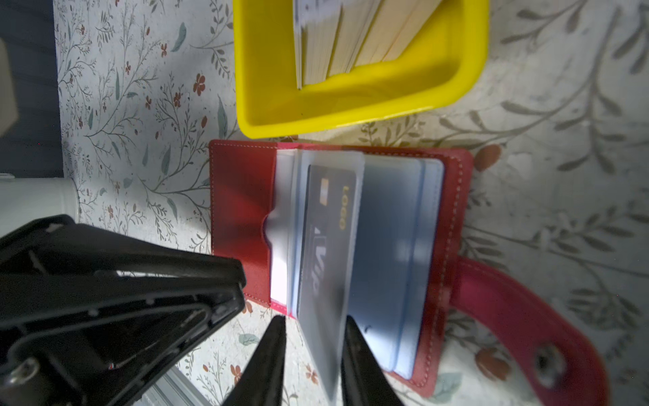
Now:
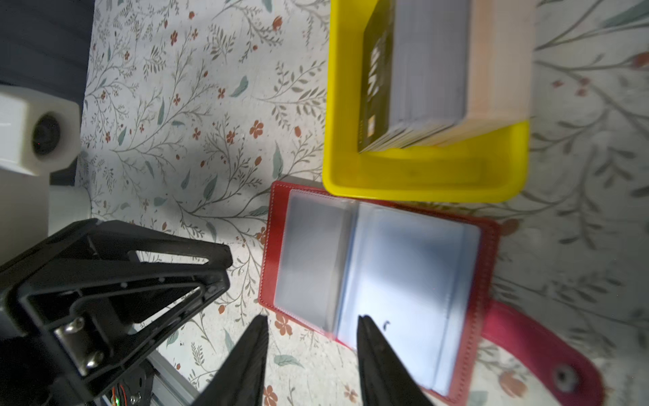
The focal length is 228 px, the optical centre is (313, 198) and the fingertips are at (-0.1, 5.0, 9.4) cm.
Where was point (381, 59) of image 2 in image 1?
out of view
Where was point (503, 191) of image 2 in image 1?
[454, 87]
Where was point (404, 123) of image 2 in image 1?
[311, 12]
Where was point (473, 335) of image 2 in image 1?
[439, 305]
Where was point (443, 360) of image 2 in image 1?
[405, 337]
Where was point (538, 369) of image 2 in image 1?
[517, 352]
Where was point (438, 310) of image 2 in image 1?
[396, 276]
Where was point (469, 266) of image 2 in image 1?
[430, 216]
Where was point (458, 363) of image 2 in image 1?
[423, 340]
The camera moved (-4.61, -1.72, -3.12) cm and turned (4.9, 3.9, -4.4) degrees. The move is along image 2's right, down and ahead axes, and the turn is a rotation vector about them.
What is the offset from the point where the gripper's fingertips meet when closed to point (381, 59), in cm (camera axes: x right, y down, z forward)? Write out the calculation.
Same point in image 1: out of view, so can't triangulate
Estimated depth ~ 12.9 cm
Right of the camera ~ 3.9 cm
Down from the camera ~ -7.4 cm
Offset = (right, down, depth) - fingertips = (3.9, -7.4, 12.9) - (-0.1, 5.0, 9.4) = (4.0, -12.4, 3.5) cm
Is that point where the fingertips would close? no
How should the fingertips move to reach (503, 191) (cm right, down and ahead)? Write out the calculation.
Same point in image 1: (454, 87)
Lens distortion: small
Corrected for the turn = (454, 87) rotated by (-4.9, -3.9, 4.4) degrees = (436, 124)
Parallax in x = 436 - 503 = -67 px
Pixels from centre = 436 - 313 = 123 px
Depth = (focal length * move right - pixels from centre * move ahead) / parallax = (228 * (-4.61) - 123 * (-3.12)) / (-67) = (-1051.08 - (-383.76)) / (-67) = -667.32 / (-67) = 10.0 cm
Right of the camera = (x - centre x) * depth / focal length = (503 - 313) * 10.0 / 228 = 8.3 cm
Down from the camera = (y - centre y) * depth / focal length = (191 - 198) * 10.0 / 228 = -0.3 cm
Offset = (right, down, depth) - fingertips = (8.3, -0.3, 10.0) - (-0.1, 5.0, 9.4) = (8.4, -5.3, 0.6) cm
Is that point where the fingertips would close? no
